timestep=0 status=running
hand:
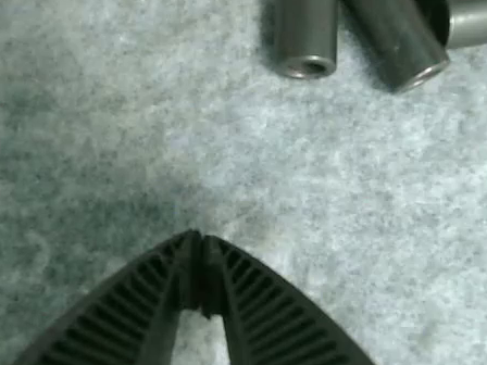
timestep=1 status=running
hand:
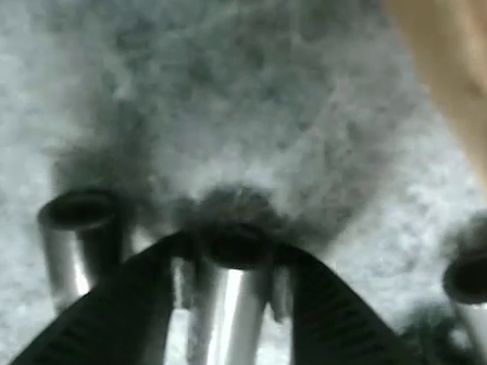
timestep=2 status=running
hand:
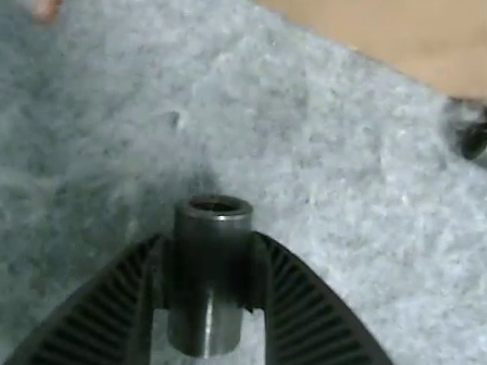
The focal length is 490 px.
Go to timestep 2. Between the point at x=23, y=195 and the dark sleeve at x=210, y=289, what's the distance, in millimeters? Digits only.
58

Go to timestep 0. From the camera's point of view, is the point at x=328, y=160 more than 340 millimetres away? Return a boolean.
false

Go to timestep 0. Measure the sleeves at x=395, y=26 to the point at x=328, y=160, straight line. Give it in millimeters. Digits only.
40

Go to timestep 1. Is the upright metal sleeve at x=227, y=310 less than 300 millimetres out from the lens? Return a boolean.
true

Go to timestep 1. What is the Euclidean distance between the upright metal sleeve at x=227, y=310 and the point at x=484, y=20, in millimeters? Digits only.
75

